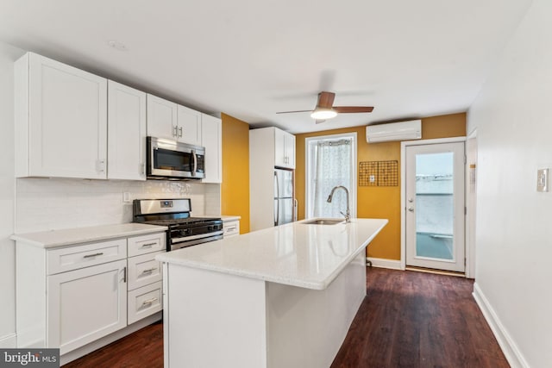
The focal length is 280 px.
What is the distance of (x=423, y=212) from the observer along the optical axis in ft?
14.1

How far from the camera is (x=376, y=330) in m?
2.47

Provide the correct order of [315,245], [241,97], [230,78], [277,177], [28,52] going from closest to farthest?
[315,245] < [28,52] < [230,78] < [241,97] < [277,177]

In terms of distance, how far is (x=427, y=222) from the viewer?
4297 millimetres

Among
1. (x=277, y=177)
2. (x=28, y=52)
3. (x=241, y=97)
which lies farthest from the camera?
(x=277, y=177)

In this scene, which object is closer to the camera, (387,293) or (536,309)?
(536,309)

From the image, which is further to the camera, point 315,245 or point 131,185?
point 131,185

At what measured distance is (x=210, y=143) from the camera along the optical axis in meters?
3.65

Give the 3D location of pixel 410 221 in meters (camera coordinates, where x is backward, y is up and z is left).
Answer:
(-4.39, -0.57, -2.08)

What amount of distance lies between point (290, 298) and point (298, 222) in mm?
1524

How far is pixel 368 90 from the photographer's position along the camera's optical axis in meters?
3.12

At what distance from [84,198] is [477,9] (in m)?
3.32

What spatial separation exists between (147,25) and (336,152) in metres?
3.79

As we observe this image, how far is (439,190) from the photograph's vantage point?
4.20 metres

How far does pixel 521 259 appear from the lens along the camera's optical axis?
5.97 feet

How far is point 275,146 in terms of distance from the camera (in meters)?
4.40

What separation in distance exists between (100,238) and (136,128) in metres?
1.13

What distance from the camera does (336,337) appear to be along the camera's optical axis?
2.11 metres

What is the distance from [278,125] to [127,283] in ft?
10.5

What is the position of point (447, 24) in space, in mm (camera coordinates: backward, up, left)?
(-1891, 1064, -1141)

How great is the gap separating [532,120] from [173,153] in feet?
9.84

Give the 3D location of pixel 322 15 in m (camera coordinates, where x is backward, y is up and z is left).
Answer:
(-1.80, 1.07, -0.29)
